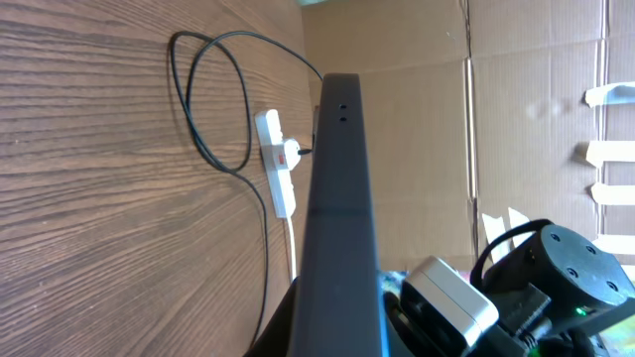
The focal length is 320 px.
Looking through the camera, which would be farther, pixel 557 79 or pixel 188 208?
pixel 557 79

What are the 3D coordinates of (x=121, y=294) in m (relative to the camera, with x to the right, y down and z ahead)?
(-0.171, 0.100, 0.277)

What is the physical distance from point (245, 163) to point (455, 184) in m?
0.646

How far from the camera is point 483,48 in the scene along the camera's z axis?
32.89 inches

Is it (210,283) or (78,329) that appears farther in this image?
(210,283)

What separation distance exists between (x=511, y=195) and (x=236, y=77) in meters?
0.789

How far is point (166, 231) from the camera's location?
337 mm

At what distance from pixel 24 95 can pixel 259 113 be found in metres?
0.377

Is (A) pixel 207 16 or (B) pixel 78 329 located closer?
(B) pixel 78 329

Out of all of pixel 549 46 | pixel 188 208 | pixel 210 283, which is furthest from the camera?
pixel 549 46

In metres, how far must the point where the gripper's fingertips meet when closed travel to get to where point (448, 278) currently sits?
0.098

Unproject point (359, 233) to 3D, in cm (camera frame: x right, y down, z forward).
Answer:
(0.9, 1.2, 7.0)

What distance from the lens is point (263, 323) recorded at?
54.5cm

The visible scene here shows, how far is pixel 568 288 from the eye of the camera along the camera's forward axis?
0.613 feet

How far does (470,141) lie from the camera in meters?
0.884

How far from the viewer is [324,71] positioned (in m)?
0.947

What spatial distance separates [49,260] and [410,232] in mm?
889

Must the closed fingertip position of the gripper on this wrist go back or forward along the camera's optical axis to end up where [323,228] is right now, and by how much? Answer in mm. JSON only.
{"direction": "back", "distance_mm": 24}

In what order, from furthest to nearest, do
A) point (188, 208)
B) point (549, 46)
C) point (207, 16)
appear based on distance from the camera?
point (549, 46) > point (207, 16) > point (188, 208)

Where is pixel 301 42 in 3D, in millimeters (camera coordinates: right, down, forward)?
(-48, -388, 908)

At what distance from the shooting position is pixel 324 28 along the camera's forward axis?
925mm

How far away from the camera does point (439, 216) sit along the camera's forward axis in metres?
0.944

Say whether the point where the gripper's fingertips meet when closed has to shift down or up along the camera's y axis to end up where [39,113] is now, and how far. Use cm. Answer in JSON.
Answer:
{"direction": "up", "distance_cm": 8.0}

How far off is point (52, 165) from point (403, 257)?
92.3 cm

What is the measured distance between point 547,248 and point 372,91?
78.2cm

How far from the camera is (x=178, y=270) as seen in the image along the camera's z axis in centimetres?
34.9

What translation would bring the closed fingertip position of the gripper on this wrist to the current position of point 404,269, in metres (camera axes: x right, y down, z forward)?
(0.269, 0.246, 0.906)
